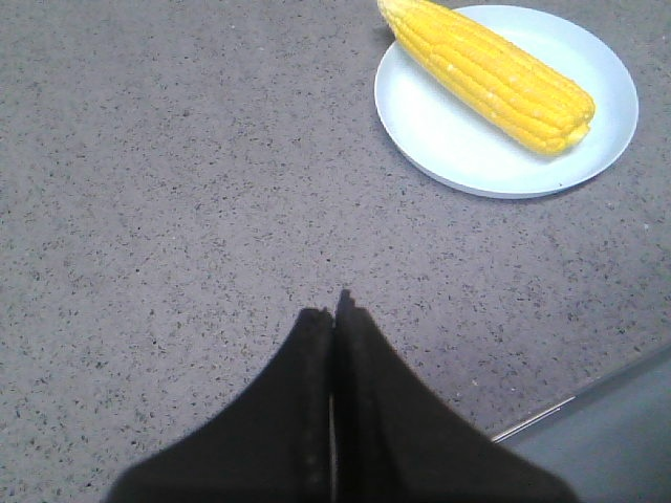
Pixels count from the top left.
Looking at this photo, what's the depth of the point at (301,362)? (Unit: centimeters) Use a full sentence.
Relative to the camera, the point at (301,362) sits at a depth of 9.4 cm.
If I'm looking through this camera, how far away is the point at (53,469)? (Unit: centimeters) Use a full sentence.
Relative to the camera, the point at (53,469) sits at a depth of 27.7 cm.
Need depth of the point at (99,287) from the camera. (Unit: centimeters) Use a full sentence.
The range from the camera to the point at (99,287) is 33.1 cm.
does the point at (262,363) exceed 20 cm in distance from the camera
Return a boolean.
true
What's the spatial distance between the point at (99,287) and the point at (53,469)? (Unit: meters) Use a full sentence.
The point at (53,469) lies at a distance from the point at (99,287) of about 0.106 m.
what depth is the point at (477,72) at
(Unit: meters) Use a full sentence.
From the viewpoint of this photo, the point at (477,72) is 0.351 m away.
